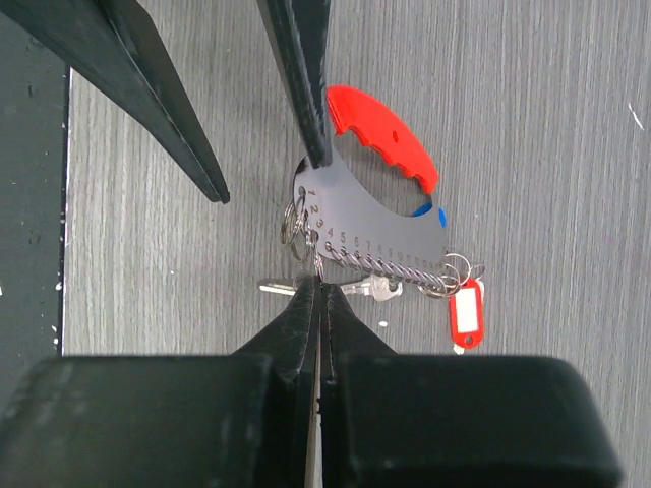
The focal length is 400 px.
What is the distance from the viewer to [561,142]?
0.28 metres

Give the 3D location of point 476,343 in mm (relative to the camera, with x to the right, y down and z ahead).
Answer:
(102, 68, 272)

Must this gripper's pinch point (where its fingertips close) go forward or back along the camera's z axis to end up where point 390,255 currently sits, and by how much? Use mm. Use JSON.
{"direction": "forward", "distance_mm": 43}

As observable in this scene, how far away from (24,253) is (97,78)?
171mm

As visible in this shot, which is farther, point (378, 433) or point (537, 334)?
point (537, 334)

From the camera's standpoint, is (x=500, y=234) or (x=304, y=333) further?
(x=500, y=234)

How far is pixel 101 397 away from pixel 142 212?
8.45 inches

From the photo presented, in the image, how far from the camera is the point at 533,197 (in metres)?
0.28

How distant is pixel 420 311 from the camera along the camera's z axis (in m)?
0.26

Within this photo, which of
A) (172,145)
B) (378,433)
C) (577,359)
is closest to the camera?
(378,433)

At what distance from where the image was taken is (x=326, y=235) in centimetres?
15.5

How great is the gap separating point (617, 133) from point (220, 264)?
0.961ft

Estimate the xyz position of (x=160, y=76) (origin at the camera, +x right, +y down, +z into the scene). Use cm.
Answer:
(-4.3, -4.3, 10.2)

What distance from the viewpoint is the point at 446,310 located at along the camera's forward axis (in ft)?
0.88

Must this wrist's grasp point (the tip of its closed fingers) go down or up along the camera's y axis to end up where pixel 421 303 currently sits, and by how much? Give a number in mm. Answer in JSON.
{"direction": "down", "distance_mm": 22}

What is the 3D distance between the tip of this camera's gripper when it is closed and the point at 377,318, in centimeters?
11.8

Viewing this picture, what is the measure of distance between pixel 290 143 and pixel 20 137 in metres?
0.14

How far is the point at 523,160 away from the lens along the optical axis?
0.27 meters

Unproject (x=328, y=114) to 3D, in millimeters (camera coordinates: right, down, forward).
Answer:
(0, -41, 126)

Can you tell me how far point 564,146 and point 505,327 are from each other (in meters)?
0.13

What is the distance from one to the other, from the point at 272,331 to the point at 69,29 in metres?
0.08

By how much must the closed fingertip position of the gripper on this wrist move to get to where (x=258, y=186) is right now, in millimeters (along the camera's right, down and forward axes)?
(-38, -52, 89)

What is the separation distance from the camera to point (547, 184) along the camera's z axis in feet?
0.91

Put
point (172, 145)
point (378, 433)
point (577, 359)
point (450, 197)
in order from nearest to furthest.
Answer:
point (378, 433) → point (172, 145) → point (450, 197) → point (577, 359)

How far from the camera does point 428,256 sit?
22.8 cm

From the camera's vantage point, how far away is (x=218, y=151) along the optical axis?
0.23 meters

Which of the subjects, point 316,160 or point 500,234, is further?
point 500,234
